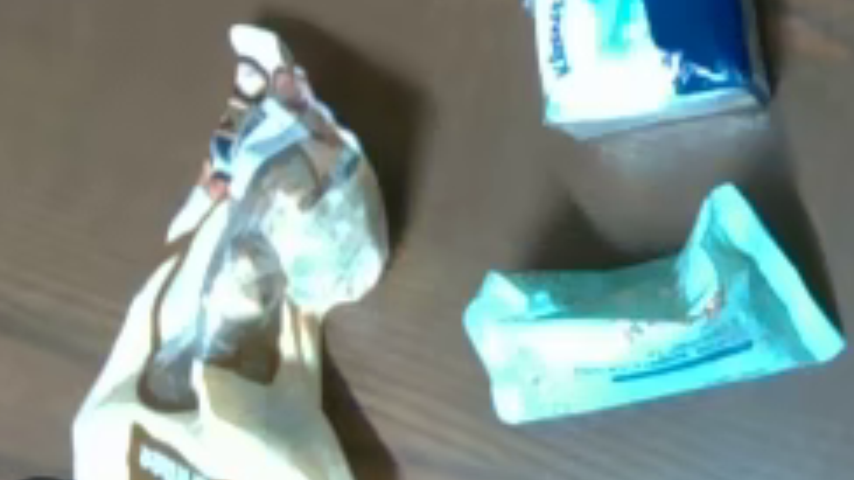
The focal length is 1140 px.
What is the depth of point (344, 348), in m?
0.464
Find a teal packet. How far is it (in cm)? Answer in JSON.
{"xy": [596, 338], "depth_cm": 38.1}
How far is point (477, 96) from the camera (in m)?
0.461
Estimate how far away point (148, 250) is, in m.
0.500
